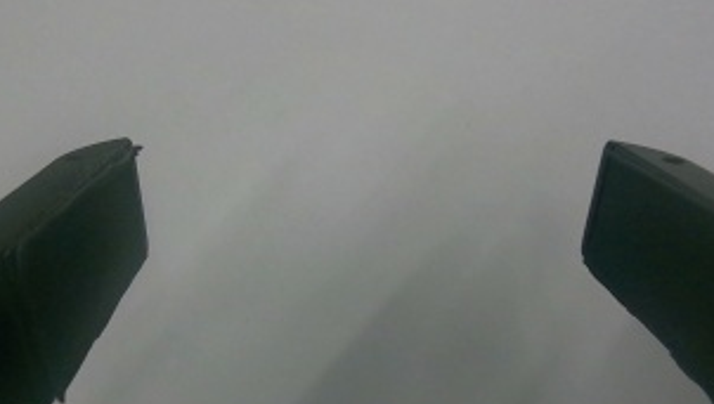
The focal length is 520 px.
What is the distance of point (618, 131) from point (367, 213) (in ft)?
0.236

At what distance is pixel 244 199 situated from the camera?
0.532 ft

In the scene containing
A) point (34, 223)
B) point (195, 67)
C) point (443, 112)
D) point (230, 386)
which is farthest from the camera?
point (195, 67)

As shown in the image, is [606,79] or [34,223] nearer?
[34,223]

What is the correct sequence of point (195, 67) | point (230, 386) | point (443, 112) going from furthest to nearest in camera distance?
1. point (195, 67)
2. point (443, 112)
3. point (230, 386)

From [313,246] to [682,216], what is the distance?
0.309 ft

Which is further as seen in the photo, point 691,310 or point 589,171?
point 589,171

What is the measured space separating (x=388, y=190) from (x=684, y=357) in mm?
88

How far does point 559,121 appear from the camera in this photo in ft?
0.485

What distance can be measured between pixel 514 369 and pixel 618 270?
0.043 metres

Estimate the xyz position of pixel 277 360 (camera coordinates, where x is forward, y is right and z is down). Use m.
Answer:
(0.135, -0.021, 0.042)

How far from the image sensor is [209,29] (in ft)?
0.682

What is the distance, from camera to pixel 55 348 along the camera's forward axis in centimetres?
6.7

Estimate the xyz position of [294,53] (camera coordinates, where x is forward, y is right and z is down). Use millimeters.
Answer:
(188, -23, -55)

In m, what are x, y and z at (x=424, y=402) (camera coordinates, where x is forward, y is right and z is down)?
(0.122, 0.015, 0.047)

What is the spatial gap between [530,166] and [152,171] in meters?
0.125

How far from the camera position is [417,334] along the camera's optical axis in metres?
0.130

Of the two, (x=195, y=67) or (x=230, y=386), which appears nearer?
(x=230, y=386)

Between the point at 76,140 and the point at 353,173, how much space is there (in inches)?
4.61

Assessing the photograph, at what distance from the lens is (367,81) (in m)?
0.172

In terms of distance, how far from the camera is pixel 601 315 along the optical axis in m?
0.121

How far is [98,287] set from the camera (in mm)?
78

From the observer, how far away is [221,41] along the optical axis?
20.2 cm
